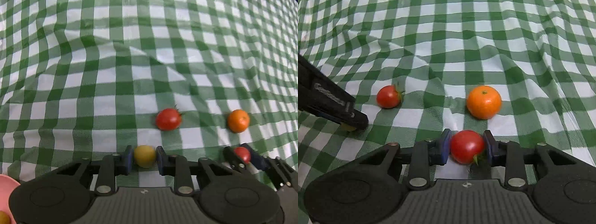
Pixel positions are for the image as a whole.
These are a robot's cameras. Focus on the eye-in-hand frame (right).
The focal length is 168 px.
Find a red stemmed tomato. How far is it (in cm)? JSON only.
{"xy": [467, 146], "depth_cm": 12.0}
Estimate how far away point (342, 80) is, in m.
0.24
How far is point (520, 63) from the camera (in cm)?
26.5
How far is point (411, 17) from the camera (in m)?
0.33
